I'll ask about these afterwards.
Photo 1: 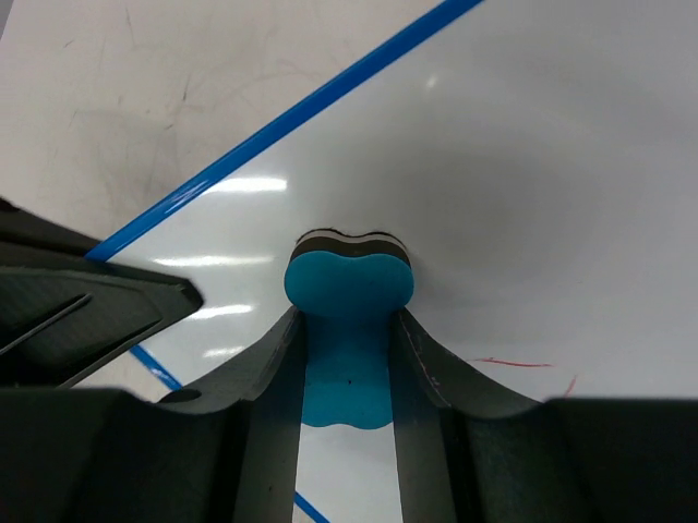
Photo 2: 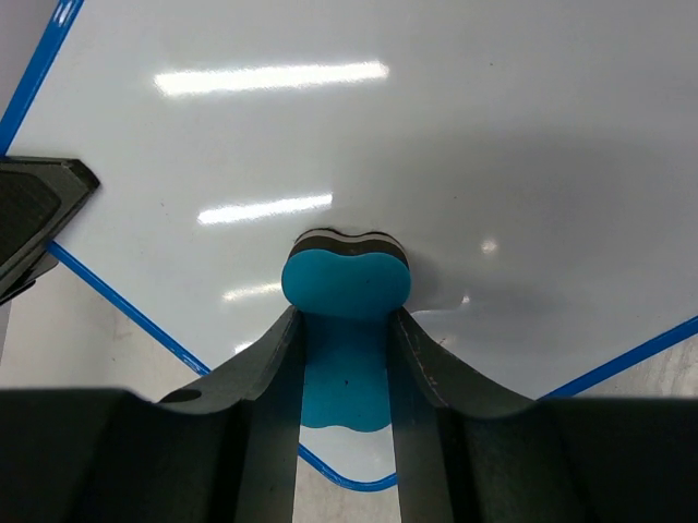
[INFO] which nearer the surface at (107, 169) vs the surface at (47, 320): the surface at (107, 169)
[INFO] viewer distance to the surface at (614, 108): 12.1 centimetres
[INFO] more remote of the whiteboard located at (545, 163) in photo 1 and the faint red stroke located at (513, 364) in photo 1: the faint red stroke
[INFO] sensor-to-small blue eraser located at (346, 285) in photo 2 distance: 13.3 centimetres
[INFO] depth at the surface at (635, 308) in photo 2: 14.6 centimetres
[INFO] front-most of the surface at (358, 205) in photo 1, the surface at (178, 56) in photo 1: the surface at (358, 205) in photo 1
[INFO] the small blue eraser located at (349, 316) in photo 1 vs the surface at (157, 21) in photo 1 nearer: the small blue eraser located at (349, 316) in photo 1
